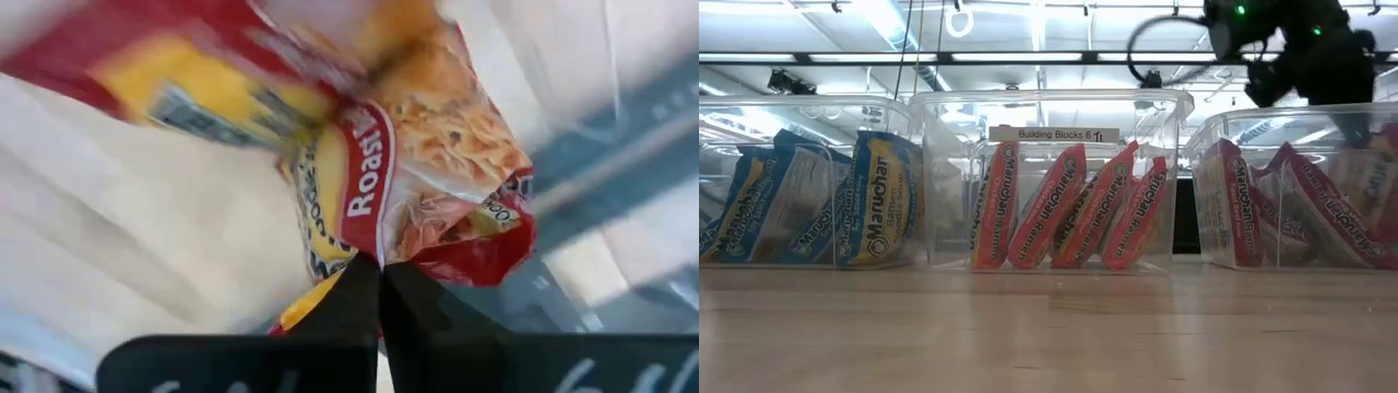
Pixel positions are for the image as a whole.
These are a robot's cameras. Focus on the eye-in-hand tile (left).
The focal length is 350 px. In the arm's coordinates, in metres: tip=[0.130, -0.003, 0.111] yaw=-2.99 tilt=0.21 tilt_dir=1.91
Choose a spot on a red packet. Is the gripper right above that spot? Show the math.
Red packet: pixel (420, 164)
Spot straight below the gripper: (355, 118)
Gap right in the image ≈ 0.014 m
Gap up in the image ≈ 0.022 m (measured in the arm's xy plane; from this camera angle, the point appears below the landing spot)
Image right, in the arm's axes = (cos(yaw), sin(yaw)) = (cos(-2.99), sin(-2.99)) = (-0.989, -0.151)
Image up, in the arm's axes = (-sin(yaw), cos(yaw)) = (0.151, -0.989)
Move = gap right × image right + gap up × image up = 0.014 × (-0.989, -0.151) + 0.022 × (0.151, -0.989) = (-0.011, -0.024) m
Target = tip + move = (0.130, -0.003) + (-0.011, -0.024) = (0.119, -0.027) m
Length of the move = √((-0.011)² + (-0.024)²) = 0.026 m
Lined up (within 0.02 m)? 0.026 ≥ 0.02, so no
